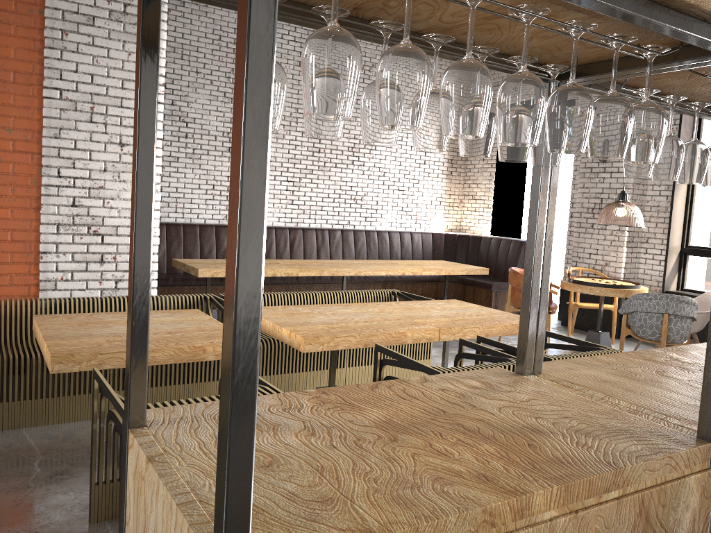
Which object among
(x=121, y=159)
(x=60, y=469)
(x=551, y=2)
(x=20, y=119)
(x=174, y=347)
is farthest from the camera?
(x=121, y=159)

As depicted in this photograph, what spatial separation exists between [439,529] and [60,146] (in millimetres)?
4271

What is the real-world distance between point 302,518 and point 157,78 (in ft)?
2.88

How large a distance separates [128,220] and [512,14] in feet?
13.2

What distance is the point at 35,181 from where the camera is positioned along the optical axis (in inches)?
173

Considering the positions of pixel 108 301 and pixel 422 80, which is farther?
pixel 108 301

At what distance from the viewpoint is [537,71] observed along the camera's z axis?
1755mm

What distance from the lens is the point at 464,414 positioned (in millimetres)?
1513

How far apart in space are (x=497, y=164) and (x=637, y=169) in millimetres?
8784

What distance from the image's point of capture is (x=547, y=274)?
1.92 metres

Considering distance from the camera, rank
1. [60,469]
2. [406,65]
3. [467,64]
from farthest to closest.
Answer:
[60,469] → [467,64] → [406,65]

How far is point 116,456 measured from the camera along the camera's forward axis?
2.85m

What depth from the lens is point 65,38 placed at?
4363 millimetres

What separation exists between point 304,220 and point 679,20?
27.4ft

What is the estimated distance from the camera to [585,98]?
1278mm

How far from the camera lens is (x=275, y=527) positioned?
0.94 m

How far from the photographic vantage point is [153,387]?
14.1 ft

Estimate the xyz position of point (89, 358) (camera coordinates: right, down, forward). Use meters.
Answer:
(-1.26, 0.50, 2.92)

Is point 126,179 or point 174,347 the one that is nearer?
point 174,347

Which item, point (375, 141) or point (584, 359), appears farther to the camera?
point (584, 359)

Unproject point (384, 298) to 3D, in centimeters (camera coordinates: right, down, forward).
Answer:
(28, 43, 589)

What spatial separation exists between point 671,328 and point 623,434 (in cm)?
471

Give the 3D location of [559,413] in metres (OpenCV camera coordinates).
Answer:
(0.52, 0.41, 1.56)
